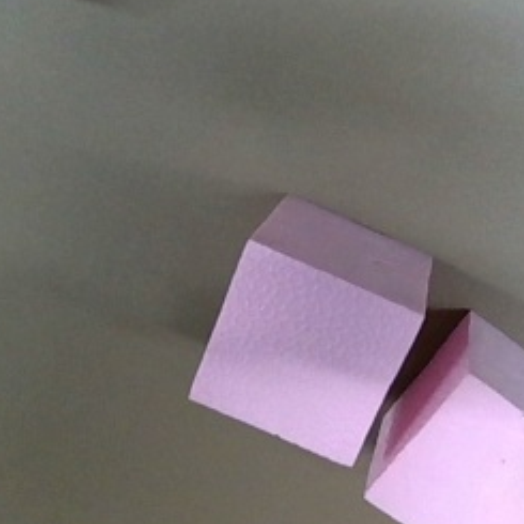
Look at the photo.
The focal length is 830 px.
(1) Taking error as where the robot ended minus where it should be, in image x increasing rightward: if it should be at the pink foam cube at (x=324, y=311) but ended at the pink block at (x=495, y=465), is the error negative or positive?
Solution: positive
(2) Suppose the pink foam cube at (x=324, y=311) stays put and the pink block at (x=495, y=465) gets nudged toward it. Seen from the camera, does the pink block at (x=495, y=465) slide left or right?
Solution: left
